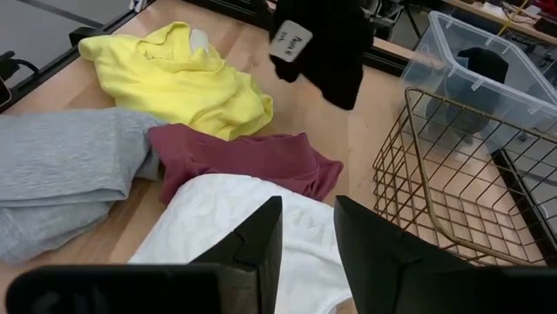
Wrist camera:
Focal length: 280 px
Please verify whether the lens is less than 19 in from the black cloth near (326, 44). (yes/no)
Yes

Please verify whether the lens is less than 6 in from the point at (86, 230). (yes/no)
No

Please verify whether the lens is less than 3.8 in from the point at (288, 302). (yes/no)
No

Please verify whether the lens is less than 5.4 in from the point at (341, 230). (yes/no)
Yes

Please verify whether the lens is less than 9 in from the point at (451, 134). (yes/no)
No

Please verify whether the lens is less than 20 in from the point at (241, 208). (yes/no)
Yes

